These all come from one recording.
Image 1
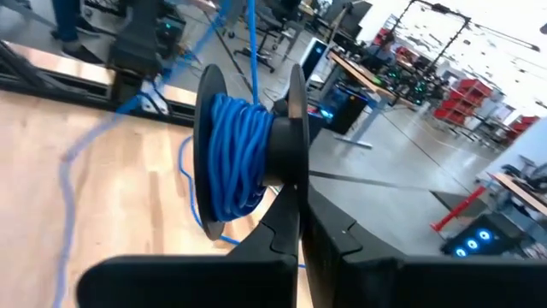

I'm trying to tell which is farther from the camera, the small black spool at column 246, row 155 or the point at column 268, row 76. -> the point at column 268, row 76
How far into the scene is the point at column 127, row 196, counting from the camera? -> 41 cm
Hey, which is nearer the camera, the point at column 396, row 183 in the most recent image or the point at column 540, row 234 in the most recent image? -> the point at column 540, row 234 in the most recent image
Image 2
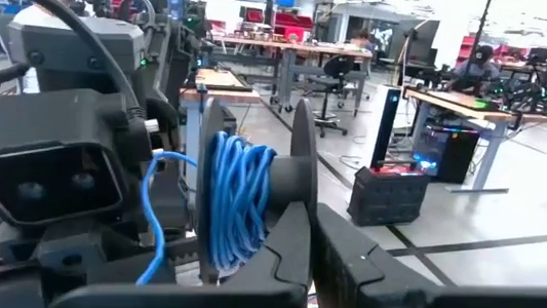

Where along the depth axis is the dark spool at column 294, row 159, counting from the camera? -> 12 cm
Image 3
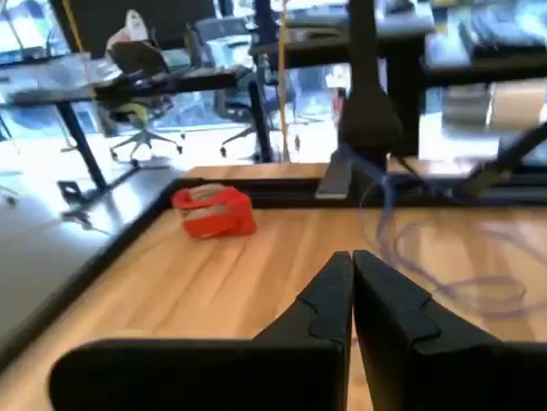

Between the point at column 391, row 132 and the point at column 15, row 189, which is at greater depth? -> the point at column 15, row 189
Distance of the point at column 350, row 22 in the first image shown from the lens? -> 339 cm
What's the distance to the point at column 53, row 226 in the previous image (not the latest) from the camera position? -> 14 cm
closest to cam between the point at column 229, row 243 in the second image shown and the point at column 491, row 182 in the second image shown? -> the point at column 229, row 243 in the second image shown
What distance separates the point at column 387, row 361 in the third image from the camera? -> 7 cm
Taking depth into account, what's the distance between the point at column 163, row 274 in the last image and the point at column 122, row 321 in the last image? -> 9 cm
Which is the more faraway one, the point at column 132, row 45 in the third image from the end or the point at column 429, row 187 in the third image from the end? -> the point at column 429, row 187 in the third image from the end
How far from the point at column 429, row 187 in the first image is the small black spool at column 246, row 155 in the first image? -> 374 cm
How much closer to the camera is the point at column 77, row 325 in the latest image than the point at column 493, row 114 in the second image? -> 212 cm
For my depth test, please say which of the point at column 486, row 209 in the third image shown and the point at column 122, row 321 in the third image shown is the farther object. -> the point at column 486, row 209 in the third image shown
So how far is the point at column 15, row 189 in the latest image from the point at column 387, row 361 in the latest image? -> 382 cm
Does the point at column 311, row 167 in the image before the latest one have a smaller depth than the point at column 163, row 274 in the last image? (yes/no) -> yes
